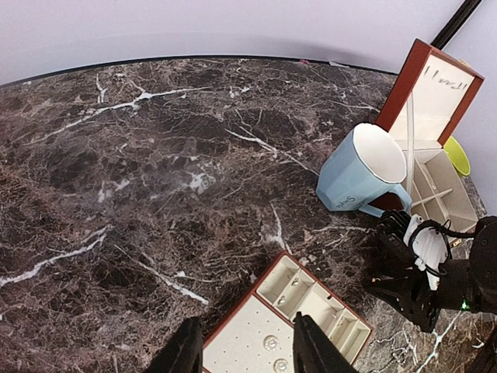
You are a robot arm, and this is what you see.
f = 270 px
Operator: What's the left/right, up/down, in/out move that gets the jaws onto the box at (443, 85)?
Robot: Right by 31.0 centimetres, up by 10.6 centimetres, forward by 29.1 centimetres.
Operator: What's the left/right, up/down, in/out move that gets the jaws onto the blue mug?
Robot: Right by 12.4 centimetres, up by 0.1 centimetres, forward by 18.0 centimetres.
